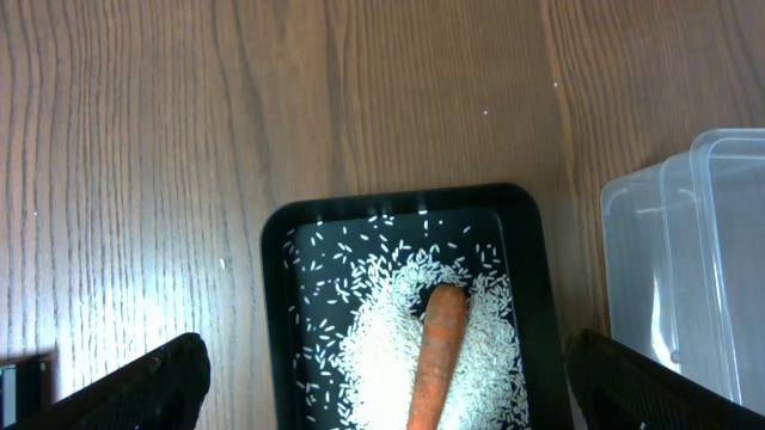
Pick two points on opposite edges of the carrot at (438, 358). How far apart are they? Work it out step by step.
Physical size: about 2.6 cm
Endpoints: (419, 355), (456, 361)
Apparent size = sqrt((456 - 419)^2 + (361 - 355)^2) = 37 px
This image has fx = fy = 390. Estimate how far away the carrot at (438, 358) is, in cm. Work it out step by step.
Distance = focal length * physical size / apparent size = 390 * 2.6 / 37 = 27.4 cm
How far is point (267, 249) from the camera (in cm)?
24.7
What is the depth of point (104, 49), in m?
0.273
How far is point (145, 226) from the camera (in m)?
0.262
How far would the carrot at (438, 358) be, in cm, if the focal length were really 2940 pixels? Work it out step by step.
Distance = focal length * physical size / apparent size = 2940 * 2.6 / 37 = 206.6 cm
